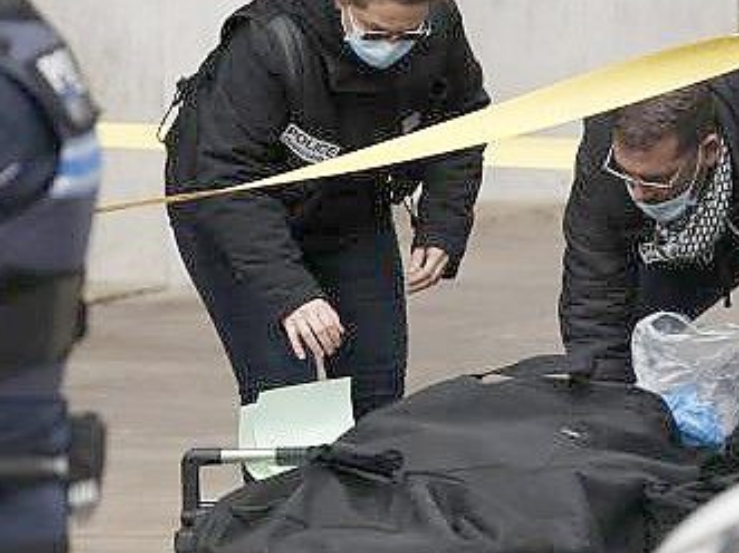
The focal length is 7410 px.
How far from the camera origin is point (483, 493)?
42.4 ft

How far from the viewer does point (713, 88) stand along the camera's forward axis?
1460cm

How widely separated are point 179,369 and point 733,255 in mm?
8591

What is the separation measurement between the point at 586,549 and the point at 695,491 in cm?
48

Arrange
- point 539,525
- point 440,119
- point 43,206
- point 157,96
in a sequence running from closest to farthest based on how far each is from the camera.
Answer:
point 43,206 → point 539,525 → point 440,119 → point 157,96

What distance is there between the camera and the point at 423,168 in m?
15.2

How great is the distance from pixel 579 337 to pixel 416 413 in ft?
4.20

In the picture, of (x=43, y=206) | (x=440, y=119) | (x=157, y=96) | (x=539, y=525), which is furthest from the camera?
(x=157, y=96)

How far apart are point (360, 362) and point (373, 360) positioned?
3 cm

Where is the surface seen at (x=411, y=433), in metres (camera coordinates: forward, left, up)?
(13.44, -0.08, -0.29)

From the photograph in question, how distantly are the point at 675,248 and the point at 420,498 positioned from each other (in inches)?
74.8

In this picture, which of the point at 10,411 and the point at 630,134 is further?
the point at 630,134

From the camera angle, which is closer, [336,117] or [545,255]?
[336,117]

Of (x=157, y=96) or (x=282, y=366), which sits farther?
(x=157, y=96)

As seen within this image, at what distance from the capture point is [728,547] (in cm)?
737

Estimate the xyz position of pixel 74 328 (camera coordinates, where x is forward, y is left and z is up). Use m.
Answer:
(9.01, 0.36, -0.06)

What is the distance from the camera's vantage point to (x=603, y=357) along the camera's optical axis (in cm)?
1477

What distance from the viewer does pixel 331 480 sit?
1315 centimetres

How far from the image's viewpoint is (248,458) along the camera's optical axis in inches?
541

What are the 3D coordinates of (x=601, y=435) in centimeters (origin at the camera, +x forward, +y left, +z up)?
(1343, -42, -29)

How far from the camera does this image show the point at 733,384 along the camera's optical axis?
14.1 meters

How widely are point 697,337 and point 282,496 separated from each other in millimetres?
1288

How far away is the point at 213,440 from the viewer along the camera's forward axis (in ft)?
67.2
